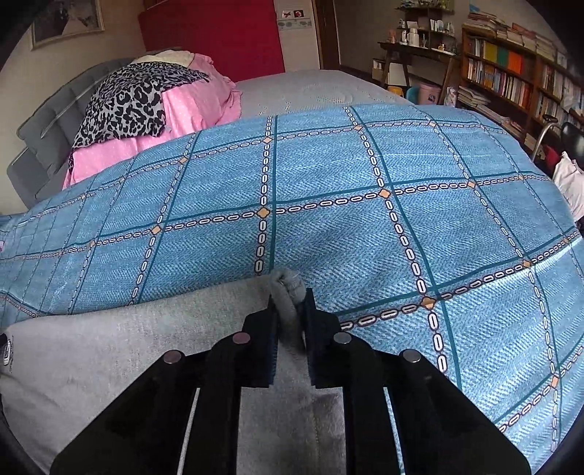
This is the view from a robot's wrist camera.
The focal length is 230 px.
Point x=322, y=162 is how far from the camera? Answer in a sentence.
Answer:
The camera is separated from point x=322, y=162 by 24.7 cm.
What is the distance between the camera and point x=410, y=234? Answer in a sentence.
Answer:
Point x=410, y=234 lies at roughly 17.5 cm from the camera.
Please compare point x=229, y=215 and point x=119, y=114 and say which is nearer to the camera. Answer in a sentence.
Answer:
Of point x=229, y=215 and point x=119, y=114, the camera is closer to point x=229, y=215.
depth from camera for point x=218, y=183
Answer in a sentence.
Answer:
Point x=218, y=183 is at a depth of 25.0 cm.
